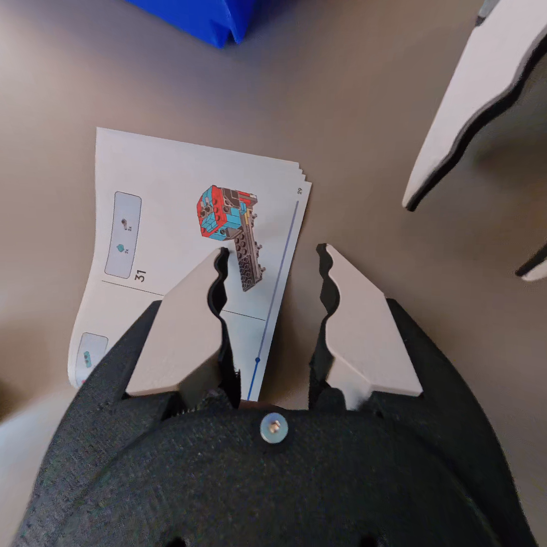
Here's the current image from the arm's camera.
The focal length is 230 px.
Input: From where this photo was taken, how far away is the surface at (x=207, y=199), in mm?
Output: 148mm.
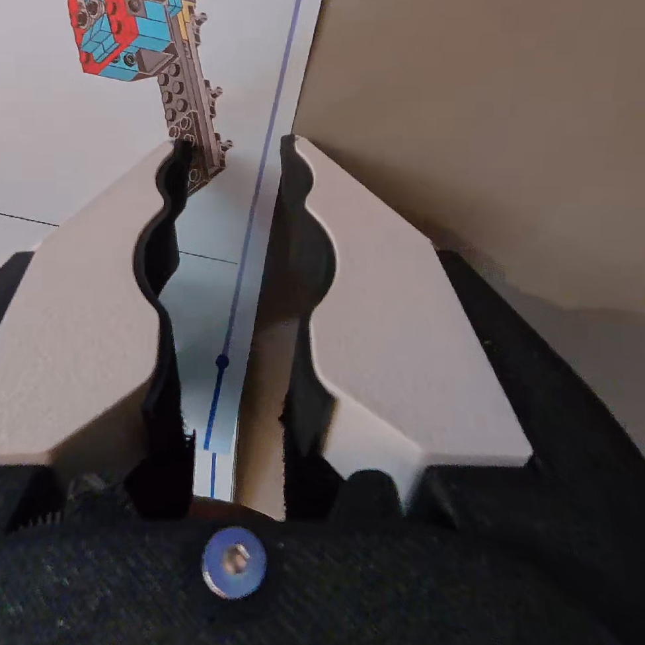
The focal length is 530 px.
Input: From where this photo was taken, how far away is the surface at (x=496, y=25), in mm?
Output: 131mm.
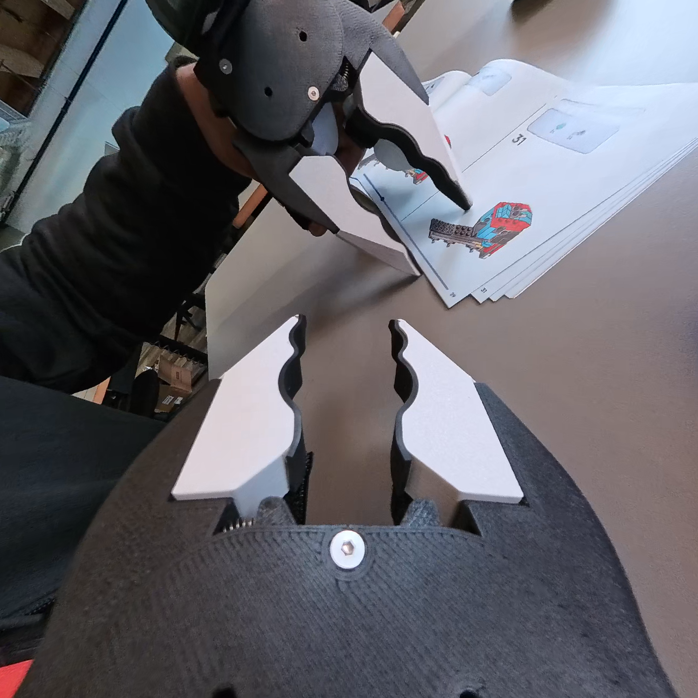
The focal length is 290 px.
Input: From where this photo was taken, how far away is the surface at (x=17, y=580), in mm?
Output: 178mm.
